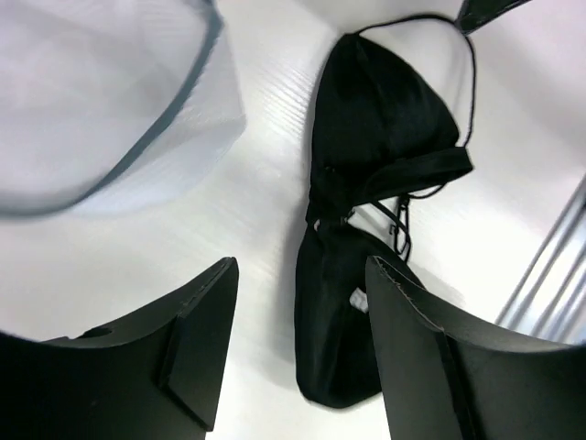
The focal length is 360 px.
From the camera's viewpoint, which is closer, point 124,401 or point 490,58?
point 124,401

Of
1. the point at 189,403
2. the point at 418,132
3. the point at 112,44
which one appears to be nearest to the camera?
the point at 189,403

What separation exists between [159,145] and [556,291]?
0.402 metres

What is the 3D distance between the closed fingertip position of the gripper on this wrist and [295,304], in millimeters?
127

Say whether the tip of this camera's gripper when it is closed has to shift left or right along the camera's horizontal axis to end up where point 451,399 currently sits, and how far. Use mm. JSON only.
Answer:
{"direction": "right", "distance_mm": 27}

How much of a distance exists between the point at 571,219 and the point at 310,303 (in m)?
0.297

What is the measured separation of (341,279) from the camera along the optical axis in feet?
0.867

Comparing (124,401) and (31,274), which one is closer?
(124,401)

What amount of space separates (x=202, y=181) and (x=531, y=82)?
314 mm

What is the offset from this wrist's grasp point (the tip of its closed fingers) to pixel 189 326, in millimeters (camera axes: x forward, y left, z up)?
(-61, 28, -7)

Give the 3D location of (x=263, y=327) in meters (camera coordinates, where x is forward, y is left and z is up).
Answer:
(0.290, 0.028, -0.087)

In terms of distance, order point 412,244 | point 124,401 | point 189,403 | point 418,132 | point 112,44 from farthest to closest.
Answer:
1. point 412,244
2. point 418,132
3. point 112,44
4. point 189,403
5. point 124,401

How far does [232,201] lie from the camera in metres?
0.273

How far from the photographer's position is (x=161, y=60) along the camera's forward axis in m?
0.251

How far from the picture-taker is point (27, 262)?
0.242 meters

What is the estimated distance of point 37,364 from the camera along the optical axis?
0.142ft

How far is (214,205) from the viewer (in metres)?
0.270

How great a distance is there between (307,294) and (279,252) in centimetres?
4.6

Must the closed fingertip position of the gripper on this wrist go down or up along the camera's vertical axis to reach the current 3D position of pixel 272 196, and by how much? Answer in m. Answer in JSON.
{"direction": "up", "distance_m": 0.038}

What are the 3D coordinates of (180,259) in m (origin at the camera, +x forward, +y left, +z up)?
(0.268, 0.088, -0.029)

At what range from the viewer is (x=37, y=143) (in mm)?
236

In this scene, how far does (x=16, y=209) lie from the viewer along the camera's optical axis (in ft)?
0.778

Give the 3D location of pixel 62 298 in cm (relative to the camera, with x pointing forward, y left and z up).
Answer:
(25.0, 16.6, -5.5)

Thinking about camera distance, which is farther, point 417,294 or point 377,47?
point 377,47

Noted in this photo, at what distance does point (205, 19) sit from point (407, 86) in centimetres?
15.8

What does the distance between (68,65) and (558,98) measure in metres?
0.420

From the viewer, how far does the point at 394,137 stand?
10.71 inches
